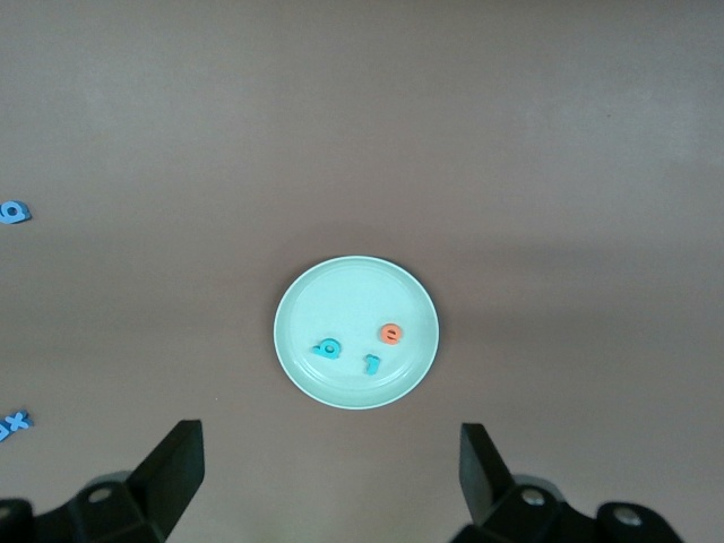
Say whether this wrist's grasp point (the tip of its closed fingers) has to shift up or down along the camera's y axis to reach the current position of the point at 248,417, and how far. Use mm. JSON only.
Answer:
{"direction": "down", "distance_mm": 133}

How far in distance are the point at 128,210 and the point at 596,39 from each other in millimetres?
559

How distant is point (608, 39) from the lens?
467 millimetres

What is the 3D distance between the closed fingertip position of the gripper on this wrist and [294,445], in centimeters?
46.8

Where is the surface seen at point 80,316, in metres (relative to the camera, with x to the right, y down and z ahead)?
(-0.356, 0.054, 0.544)

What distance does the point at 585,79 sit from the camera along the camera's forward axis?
477 millimetres

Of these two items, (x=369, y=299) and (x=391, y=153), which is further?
(x=369, y=299)

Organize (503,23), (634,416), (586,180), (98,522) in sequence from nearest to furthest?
1. (98,522)
2. (503,23)
3. (586,180)
4. (634,416)

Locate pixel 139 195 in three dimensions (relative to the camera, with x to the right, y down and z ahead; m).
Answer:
(-0.262, -0.091, 0.507)

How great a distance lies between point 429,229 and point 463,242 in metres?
0.044

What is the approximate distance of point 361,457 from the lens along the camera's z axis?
1.951ft

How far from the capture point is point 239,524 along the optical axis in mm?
622

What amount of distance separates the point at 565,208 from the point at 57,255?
0.610 m

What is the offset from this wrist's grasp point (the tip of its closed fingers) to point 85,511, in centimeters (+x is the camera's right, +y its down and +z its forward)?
(-5.3, -0.5, -6.5)

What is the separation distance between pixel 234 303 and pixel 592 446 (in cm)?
51.0

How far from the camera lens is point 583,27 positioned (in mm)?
465

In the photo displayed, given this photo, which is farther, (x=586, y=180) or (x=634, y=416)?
(x=634, y=416)

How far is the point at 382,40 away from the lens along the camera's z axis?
18.38 inches

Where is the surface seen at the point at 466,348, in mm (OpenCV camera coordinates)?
(129, 96, 555)

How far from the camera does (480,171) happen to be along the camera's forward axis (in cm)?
50.1

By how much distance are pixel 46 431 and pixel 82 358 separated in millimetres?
125

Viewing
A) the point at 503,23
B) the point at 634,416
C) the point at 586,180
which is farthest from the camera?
the point at 634,416

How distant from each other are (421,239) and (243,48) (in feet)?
0.943

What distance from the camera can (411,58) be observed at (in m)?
0.471

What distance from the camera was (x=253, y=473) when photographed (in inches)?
23.68

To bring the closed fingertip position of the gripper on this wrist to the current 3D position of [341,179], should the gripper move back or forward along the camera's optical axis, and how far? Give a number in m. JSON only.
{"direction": "forward", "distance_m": 0.339}
